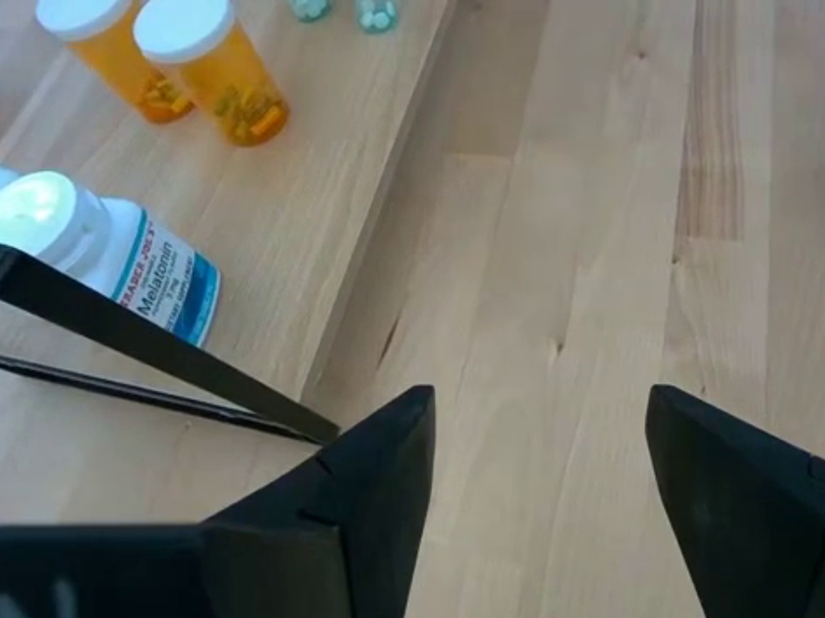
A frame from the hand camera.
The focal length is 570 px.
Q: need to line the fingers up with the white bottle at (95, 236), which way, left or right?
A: Left.
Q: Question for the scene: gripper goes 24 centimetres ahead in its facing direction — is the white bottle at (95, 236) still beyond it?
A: No.
